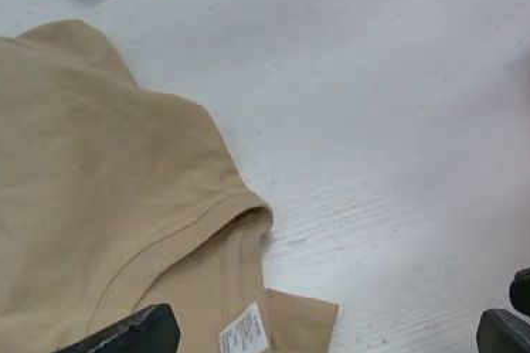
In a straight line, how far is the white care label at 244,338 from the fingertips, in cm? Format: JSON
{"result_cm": 14.8}
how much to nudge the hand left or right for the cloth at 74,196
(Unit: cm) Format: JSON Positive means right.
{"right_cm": -14.4}
